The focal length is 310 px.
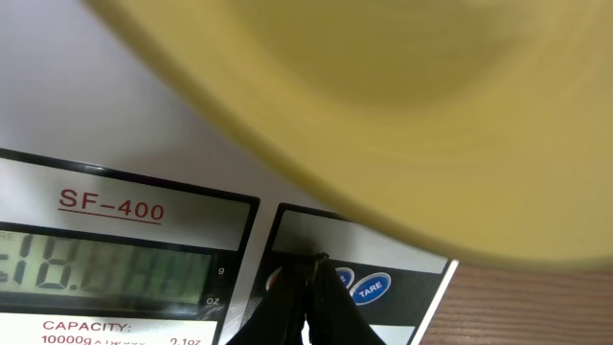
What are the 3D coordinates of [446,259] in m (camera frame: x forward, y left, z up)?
(0.111, -0.049, -0.031)

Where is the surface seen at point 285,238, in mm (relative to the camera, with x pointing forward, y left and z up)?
(90, 7, -19)

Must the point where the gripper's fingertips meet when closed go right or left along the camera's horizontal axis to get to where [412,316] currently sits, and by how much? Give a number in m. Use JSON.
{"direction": "right", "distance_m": 0.039}

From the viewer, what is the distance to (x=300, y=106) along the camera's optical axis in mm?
75

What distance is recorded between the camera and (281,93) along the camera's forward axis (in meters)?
0.073

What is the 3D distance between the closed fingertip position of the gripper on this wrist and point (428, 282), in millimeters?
48

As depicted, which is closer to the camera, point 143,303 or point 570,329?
point 143,303

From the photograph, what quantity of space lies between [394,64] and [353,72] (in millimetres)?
11

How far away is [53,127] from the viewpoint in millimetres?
66

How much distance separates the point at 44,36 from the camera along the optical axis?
62 millimetres

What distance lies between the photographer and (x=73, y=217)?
73mm

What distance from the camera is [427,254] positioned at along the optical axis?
0.353ft

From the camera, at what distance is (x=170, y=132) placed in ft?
0.240

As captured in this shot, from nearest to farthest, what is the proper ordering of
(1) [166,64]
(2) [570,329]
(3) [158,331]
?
1. (1) [166,64]
2. (3) [158,331]
3. (2) [570,329]

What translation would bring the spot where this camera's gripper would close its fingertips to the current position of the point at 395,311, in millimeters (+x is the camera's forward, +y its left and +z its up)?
(17, -32, -17)

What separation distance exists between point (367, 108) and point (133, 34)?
55 mm

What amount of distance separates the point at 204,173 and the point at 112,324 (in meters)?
0.050

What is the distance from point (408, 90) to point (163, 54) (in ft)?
0.192

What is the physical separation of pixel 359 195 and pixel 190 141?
0.156ft

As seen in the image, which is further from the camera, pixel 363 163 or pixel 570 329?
pixel 570 329

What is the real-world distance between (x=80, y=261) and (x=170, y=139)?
1.50 inches

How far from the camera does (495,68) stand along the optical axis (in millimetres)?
83

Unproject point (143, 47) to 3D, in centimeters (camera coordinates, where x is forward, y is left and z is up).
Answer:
(6.6, 3.5, 2.7)

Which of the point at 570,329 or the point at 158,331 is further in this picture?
the point at 570,329

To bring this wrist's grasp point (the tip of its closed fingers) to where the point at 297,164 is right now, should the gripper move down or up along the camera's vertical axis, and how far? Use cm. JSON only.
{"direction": "up", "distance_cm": 3.6}

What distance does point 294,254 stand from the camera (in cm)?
9.3

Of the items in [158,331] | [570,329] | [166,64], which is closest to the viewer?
[166,64]
